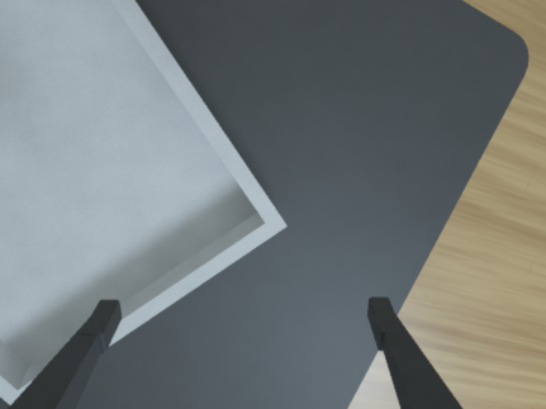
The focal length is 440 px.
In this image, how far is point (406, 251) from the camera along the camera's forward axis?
0.806 ft

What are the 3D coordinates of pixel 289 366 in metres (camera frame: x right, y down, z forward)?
(0.009, 0.091, 0.253)

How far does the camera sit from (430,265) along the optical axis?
0.828 feet

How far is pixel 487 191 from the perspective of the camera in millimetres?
245

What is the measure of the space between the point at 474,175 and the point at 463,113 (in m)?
0.036

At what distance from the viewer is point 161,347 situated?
0.233 meters

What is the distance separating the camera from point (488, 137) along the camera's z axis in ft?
0.770

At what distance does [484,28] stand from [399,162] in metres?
0.076

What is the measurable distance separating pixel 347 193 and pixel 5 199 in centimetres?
15.8

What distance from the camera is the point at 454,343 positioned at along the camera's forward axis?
274 mm

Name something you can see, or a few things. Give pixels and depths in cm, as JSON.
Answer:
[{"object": "tray", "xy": [74, 163], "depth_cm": 19.3}]

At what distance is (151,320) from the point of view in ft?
0.745

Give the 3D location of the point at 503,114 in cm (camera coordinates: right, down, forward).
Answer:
(12.1, -4.7, 23.2)

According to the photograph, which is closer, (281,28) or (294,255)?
(281,28)

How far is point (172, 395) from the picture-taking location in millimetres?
243

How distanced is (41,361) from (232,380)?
0.097m
